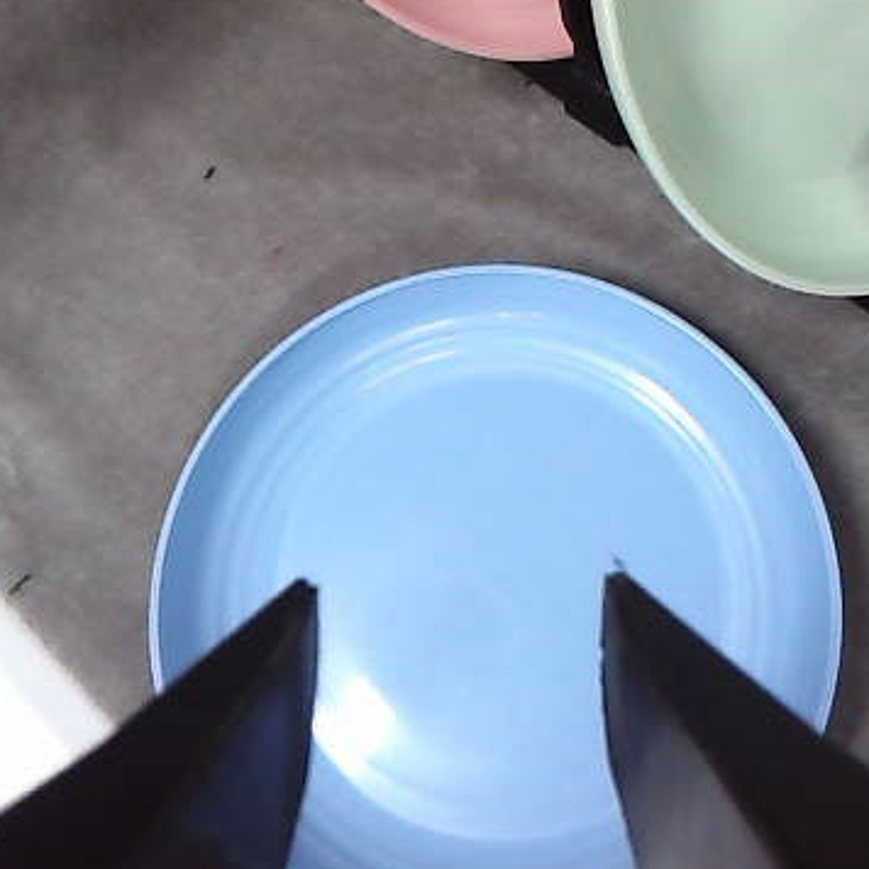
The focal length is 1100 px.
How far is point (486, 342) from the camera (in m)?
0.358
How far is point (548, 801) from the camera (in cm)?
31.6
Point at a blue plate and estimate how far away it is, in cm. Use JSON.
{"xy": [496, 477], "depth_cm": 34.8}
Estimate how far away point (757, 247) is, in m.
0.304
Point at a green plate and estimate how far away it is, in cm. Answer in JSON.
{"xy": [850, 13], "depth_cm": 32.5}
